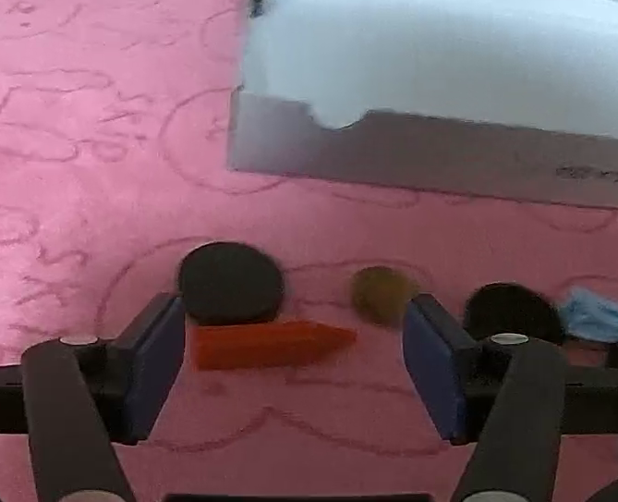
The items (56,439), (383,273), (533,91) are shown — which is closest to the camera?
(56,439)

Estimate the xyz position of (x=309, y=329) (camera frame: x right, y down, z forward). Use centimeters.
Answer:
(0.0, 2.3, 19.9)

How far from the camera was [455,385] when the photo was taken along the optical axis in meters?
0.10

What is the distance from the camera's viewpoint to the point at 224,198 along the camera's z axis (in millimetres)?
252

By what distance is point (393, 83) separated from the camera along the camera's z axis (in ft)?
1.10

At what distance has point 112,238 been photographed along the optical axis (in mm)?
226

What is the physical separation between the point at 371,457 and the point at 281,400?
3.0 cm

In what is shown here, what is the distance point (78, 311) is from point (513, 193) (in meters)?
0.17

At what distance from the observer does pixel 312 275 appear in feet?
0.75

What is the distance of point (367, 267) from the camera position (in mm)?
216

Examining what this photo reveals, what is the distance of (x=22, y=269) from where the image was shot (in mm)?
209

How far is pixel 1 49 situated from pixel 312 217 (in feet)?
0.63

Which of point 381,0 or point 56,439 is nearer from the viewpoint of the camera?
point 56,439

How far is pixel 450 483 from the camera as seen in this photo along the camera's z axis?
0.576ft

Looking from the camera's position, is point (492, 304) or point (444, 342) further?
point (492, 304)

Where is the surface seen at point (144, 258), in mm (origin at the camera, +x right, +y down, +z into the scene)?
(-54, 3, 223)

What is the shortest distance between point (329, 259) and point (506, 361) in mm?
139
